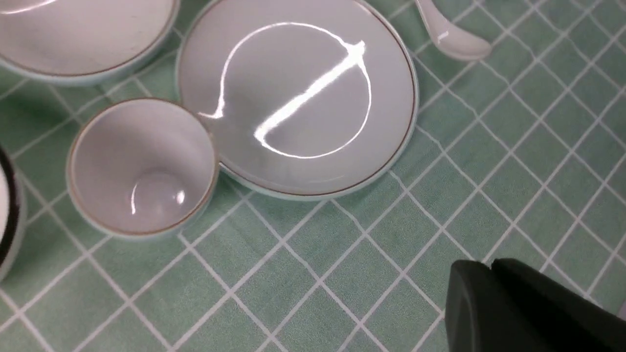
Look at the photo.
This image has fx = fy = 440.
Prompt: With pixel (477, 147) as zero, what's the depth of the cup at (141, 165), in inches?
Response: -2.8 inches.

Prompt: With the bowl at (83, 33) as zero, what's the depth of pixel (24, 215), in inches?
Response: -3.2 inches.

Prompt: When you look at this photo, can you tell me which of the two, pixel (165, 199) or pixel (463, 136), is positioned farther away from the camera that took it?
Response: Pixel (463, 136).

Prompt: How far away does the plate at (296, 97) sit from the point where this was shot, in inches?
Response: 13.4 inches.

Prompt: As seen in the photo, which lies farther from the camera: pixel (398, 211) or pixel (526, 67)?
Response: Pixel (526, 67).

